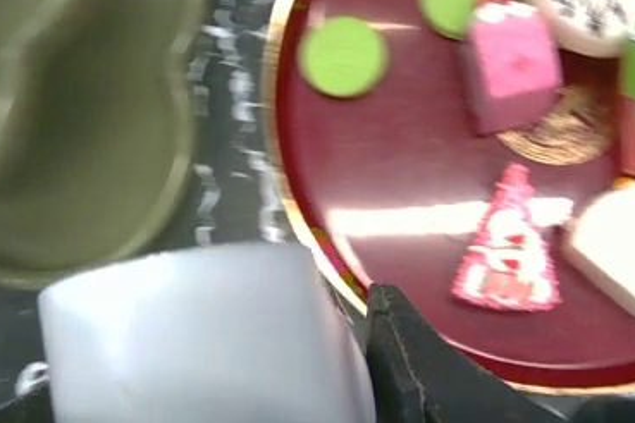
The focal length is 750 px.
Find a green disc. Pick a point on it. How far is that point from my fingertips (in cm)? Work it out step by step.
Where the fingertips would meet: pixel (287, 300), depth ≈ 14.9 cm
Green disc: pixel (343, 50), depth ≈ 40.1 cm
Ahead = object depth − fingertip depth = 40.1 − 14.9 = 25.2 cm
Right of the fingertips ≈ 1.7 cm
Down from the fingertips ≈ -10.4 cm
Total distance = √(ahead² + right² + down²) = √(25.2² + 1.7² + (-10.4)²) = 27.3 cm
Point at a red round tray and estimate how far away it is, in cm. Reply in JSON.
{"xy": [388, 169], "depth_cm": 39.9}
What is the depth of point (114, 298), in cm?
8.2
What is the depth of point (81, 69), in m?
0.421
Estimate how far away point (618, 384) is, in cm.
35.8
